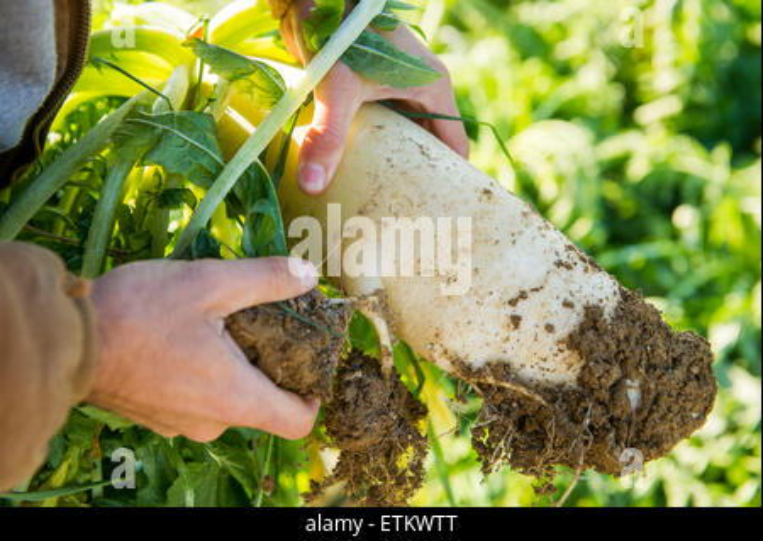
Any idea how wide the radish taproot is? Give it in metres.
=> 0.087 m.
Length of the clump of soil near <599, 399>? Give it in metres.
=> 0.125 m.
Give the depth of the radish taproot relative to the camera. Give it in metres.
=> 0.560 m.
